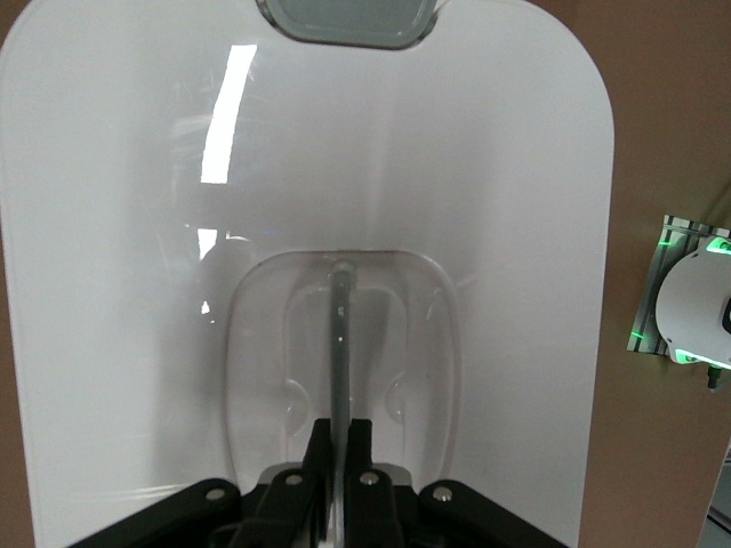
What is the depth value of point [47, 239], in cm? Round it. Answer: 16
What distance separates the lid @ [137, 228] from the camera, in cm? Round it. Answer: 17
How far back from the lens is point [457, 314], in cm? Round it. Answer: 20
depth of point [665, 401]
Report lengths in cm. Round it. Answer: 52
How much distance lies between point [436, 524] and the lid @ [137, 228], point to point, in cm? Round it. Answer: 15
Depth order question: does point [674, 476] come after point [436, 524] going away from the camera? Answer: yes
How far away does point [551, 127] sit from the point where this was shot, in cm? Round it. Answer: 18
